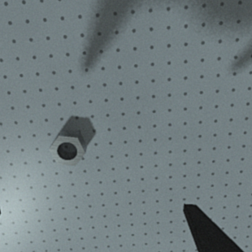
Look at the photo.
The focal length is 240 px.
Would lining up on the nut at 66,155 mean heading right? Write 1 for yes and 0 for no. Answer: 0
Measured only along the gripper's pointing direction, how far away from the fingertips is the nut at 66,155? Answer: approximately 0.052 m
